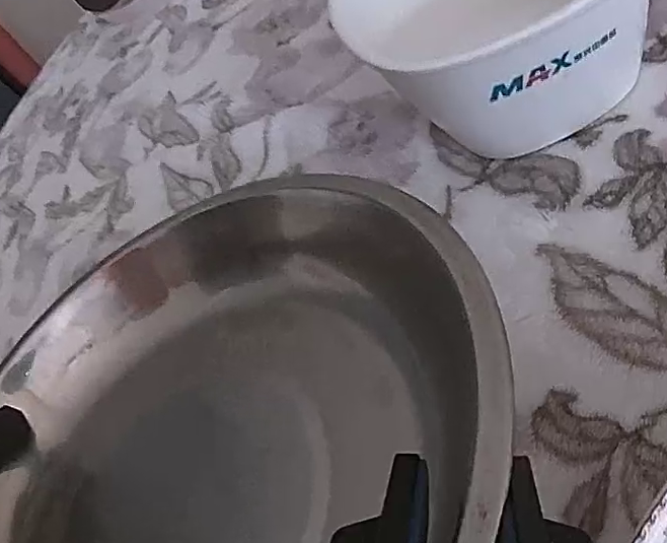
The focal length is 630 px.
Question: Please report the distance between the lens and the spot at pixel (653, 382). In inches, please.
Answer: roughly 6.0 in

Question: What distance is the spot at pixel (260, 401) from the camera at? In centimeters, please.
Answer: roughly 19.5 cm

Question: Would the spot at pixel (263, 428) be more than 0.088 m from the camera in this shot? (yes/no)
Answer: yes

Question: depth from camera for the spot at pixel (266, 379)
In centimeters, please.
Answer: roughly 19.8 cm

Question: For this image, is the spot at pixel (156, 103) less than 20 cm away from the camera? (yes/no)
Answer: no

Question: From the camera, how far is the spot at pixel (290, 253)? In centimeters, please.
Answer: roughly 21.2 cm

